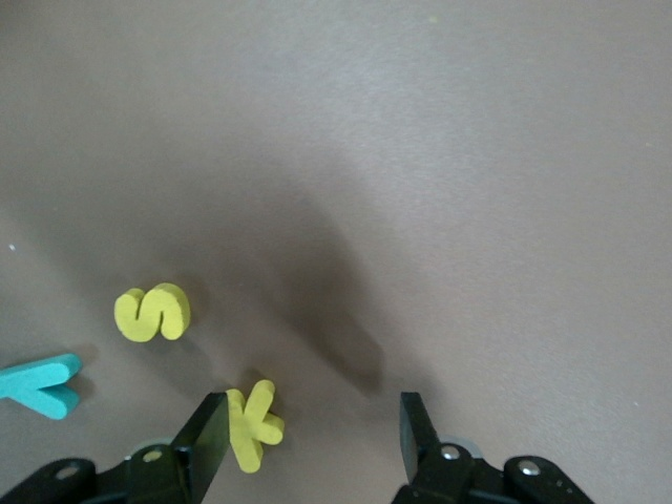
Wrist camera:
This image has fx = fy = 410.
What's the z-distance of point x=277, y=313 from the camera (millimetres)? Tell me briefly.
Roughly 156 millimeters.

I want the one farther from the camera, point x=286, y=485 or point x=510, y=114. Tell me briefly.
I'd go with point x=286, y=485.

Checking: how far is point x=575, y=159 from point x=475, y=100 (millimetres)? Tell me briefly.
That's roughly 44 millimeters.

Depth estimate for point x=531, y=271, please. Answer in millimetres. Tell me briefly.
Maybe 158 millimeters.

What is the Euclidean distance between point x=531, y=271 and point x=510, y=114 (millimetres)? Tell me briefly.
About 59 millimeters.

